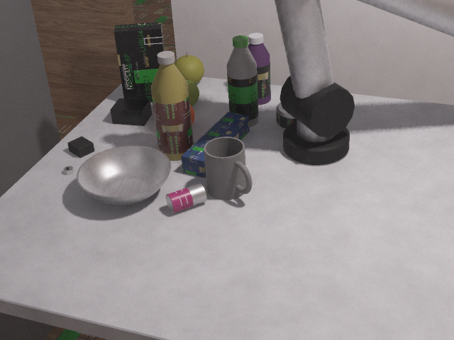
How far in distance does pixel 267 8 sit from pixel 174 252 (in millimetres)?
844

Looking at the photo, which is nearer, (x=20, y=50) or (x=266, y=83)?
(x=266, y=83)

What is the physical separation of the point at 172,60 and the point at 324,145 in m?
0.309

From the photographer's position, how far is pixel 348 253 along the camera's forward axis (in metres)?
1.077

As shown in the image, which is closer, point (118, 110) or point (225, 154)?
point (225, 154)

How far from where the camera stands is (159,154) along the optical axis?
126.8 cm

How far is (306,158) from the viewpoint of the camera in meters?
1.279

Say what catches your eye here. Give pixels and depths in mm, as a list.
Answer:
- block (81,146): 1348 mm
- bottle (242,81): 1358 mm

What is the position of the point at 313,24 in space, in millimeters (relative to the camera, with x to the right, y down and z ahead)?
(140, -235, 1151)

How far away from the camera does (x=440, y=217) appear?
1.138 m

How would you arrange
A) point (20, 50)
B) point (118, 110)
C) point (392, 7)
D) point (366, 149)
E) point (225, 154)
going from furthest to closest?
point (20, 50) → point (118, 110) → point (366, 149) → point (225, 154) → point (392, 7)

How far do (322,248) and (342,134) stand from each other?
11.40 inches

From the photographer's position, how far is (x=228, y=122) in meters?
1.363

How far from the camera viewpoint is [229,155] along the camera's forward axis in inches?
48.74

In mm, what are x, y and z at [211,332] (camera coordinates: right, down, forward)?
(-21, 218, 956)

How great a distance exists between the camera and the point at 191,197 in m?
1.179

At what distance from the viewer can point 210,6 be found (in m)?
1.790

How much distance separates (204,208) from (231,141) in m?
0.126
